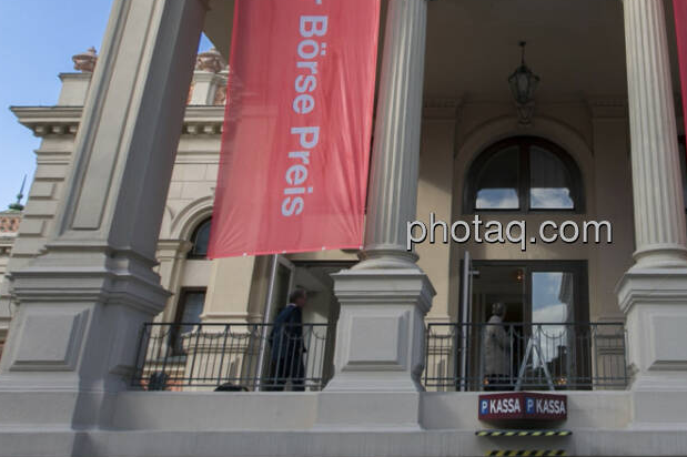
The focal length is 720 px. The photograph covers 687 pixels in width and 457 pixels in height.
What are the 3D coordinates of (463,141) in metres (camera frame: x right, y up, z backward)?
(2.35, 1.71, -13.92)

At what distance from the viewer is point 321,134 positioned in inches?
334

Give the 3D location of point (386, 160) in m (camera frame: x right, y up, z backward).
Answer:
(0.52, 0.80, -8.47)

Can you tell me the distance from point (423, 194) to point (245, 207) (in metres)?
5.85

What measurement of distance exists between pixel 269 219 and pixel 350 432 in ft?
8.21

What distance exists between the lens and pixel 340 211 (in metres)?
8.10

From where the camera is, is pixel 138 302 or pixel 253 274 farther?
pixel 253 274

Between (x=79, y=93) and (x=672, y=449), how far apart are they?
53.9ft

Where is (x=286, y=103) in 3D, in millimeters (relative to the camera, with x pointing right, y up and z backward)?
(-615, 1480, -8702)

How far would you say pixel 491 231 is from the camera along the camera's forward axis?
43.8 feet

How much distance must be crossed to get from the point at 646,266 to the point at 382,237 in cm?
292

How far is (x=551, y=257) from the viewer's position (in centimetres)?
1296

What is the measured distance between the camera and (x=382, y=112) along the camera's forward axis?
28.6 ft

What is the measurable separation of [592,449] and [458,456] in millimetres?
1243

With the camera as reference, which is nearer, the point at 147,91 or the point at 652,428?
the point at 652,428

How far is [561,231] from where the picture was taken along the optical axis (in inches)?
512

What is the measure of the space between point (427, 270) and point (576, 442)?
262 inches

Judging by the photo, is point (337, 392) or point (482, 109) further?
point (482, 109)

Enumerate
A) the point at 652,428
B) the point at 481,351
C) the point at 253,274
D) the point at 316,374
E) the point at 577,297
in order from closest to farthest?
the point at 652,428
the point at 481,351
the point at 316,374
the point at 577,297
the point at 253,274

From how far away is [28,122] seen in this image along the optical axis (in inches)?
713

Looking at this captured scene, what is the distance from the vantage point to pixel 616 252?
1251cm

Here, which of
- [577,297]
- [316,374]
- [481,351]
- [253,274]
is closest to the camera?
[481,351]

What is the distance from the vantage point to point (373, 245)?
8196mm
